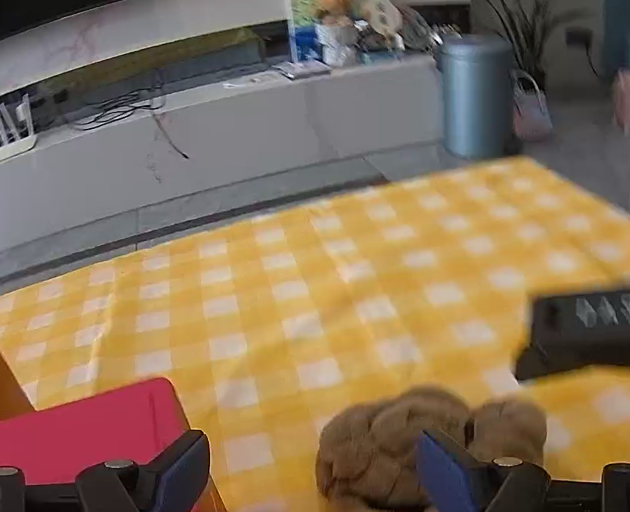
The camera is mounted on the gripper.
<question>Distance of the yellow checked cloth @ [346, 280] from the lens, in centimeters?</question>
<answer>44.3</answer>
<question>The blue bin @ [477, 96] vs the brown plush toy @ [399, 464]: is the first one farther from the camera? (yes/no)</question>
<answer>Yes</answer>
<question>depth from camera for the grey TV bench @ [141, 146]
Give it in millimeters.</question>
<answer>1526</answer>
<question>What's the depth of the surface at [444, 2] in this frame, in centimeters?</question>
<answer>182.3</answer>
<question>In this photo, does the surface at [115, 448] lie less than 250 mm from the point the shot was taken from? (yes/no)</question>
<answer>Yes</answer>
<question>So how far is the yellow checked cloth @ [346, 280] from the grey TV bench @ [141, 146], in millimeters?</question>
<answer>1265</answer>
